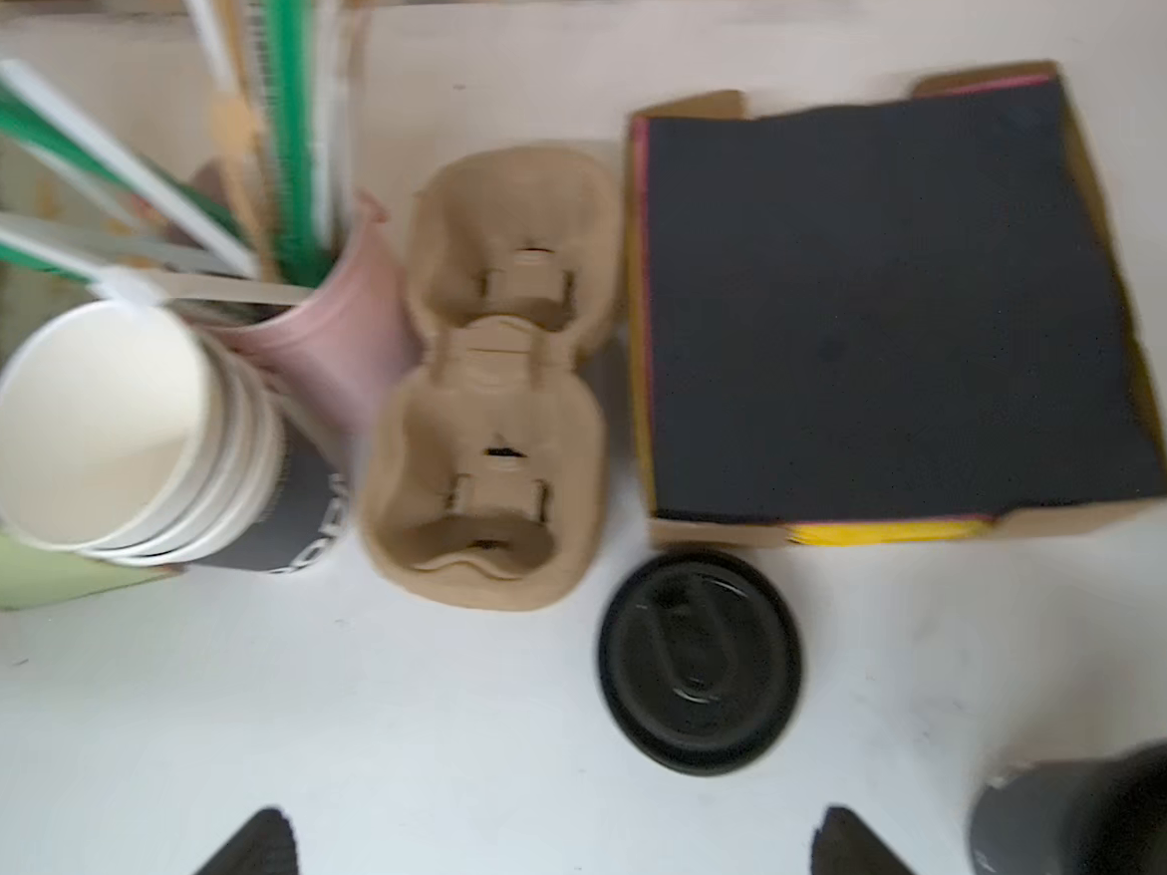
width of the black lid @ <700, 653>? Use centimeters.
8.3 cm

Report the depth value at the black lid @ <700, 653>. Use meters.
I'd estimate 0.283 m.

